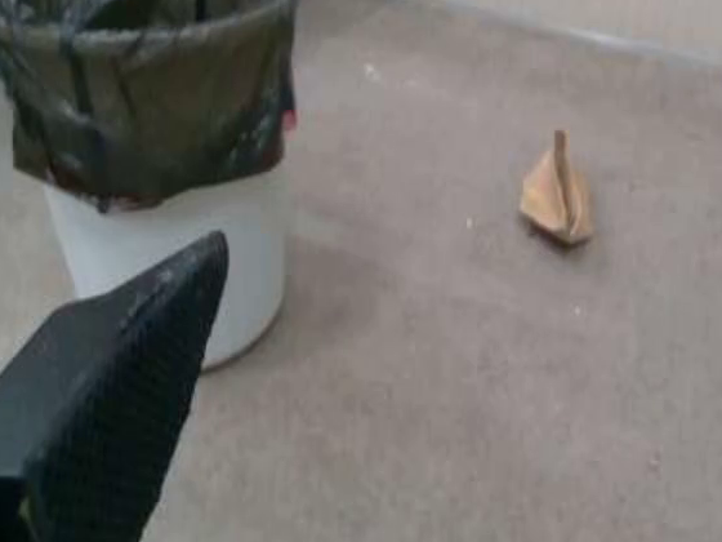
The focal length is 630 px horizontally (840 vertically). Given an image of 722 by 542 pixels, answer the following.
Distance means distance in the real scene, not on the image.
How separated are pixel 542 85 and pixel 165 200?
831 millimetres

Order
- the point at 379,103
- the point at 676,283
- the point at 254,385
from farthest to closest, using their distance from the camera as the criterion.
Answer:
1. the point at 379,103
2. the point at 676,283
3. the point at 254,385

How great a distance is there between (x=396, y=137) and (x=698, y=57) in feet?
2.509

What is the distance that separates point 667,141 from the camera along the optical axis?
1011 mm

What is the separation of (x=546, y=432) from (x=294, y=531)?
0.227m

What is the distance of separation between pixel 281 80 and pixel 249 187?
77 millimetres

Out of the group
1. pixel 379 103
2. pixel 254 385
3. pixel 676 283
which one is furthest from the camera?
pixel 379 103

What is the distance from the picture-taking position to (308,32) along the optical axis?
4.479 feet

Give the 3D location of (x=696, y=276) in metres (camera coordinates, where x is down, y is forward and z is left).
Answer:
(0.006, 0.730, -0.415)

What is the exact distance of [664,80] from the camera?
3.918 ft

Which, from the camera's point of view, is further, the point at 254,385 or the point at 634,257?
the point at 634,257

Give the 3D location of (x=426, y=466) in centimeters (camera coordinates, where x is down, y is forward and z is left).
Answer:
(12.3, 52.8, -5.5)

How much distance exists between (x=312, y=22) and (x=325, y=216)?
2.199ft

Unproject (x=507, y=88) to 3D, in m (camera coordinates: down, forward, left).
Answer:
(-0.259, 1.160, -0.277)

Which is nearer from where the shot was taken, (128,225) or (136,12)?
(128,225)

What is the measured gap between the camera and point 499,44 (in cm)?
133.7

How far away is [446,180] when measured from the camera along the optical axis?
0.914 meters

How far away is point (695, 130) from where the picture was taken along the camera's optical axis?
103.5 centimetres

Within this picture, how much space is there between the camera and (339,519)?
1.616 feet

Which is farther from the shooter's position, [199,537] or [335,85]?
[335,85]

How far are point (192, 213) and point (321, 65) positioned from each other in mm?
721

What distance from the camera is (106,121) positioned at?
0.517m

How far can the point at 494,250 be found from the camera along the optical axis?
78.5cm
